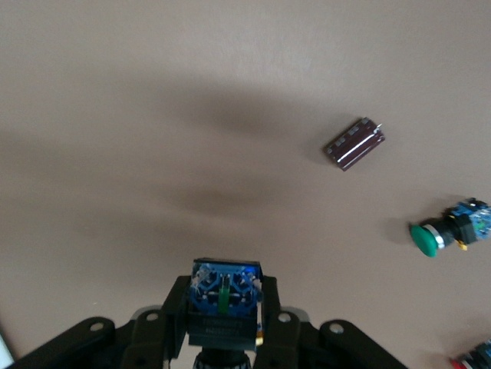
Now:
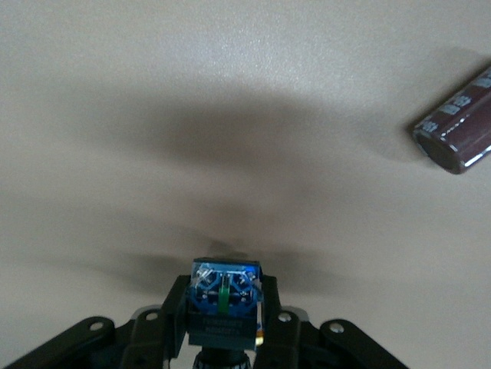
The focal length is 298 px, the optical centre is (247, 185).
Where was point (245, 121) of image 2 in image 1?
[247, 147]
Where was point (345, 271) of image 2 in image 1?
[298, 219]
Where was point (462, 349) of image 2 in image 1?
[360, 259]
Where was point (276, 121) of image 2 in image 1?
[262, 147]
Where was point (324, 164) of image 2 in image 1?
[285, 166]
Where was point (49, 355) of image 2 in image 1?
on the gripper
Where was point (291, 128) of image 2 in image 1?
[269, 150]
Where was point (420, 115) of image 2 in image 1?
[329, 144]
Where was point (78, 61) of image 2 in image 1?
[169, 121]
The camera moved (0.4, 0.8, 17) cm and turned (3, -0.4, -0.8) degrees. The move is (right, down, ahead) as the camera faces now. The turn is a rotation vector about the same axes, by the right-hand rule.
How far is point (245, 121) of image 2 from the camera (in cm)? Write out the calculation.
In image 1: (247, 147)
Lens distortion: small
Corrected for the turn = (247, 147) rotated by (-3, 0.4, 0.8) degrees = (249, 163)
Shift in y = 163 - 121 = 42 px
Pixels from centre = 163 - 185 = -22 px
Depth = (focal length * move down - pixels from centre * move ahead) / shift = (298 * 0.8 - (-22) * 17) / 42 = (238.4 - (-374)) / 42 = 612.4 / 42 = 14.6 cm
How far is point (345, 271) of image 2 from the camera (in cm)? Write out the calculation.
In image 1: (298, 219)
Lens distortion: small
Corrected for the turn = (298, 219) rotated by (-3, 0.4, 0.8) degrees = (300, 236)
Shift in x = 300 - 345 = -45 px
Pixels from centre = 300 - 247 = 53 px
Depth = (focal length * move right - pixels from centre * move ahead) / shift = (298 * 0.4 - 53 * 17) / (-45) = (119.2 - 901) / (-45) = -781.8 / (-45) = 17.4 cm
